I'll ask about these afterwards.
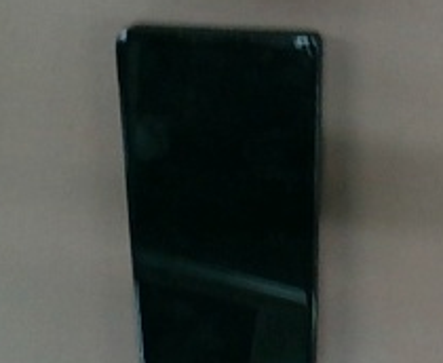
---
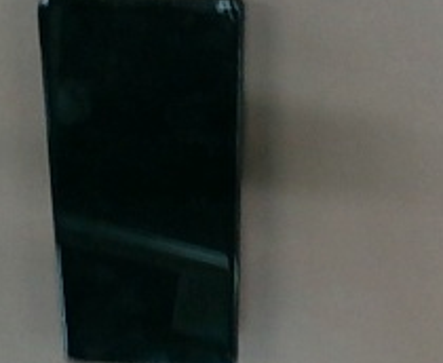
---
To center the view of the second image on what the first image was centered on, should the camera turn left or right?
Left.
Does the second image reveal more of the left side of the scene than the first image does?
No.
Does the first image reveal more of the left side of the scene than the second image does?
Yes.
